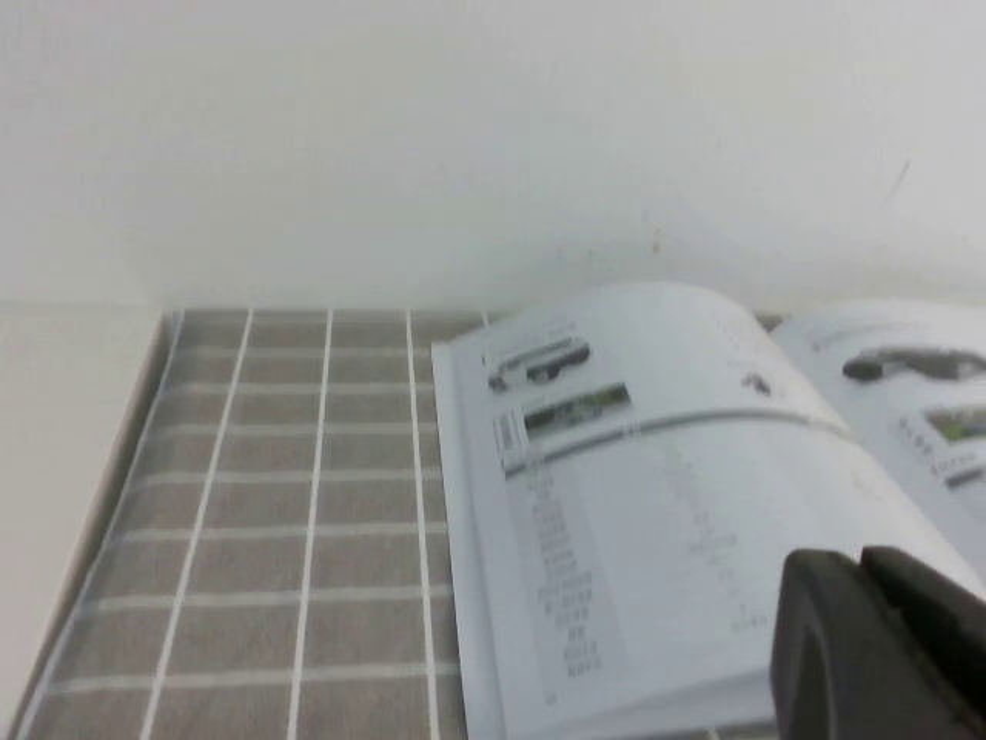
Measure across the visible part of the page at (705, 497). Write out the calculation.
True size ≈ 18.4 cm
Edge pixels: (480, 551), (870, 459)
Apparent size = √((870 − 480)² + (551 − 459)²) = 401 px
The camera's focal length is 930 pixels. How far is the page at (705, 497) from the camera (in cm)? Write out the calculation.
Distance = focal length × true size / apparent size = 930 × 18.4 / 401 = 42.7 cm
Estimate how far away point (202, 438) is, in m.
0.481
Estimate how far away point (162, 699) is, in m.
0.340
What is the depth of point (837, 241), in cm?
59.8
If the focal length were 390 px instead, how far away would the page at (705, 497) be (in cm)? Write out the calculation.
Distance = focal length × true size / apparent size = 390 × 18.4 / 401 = 17.9 cm
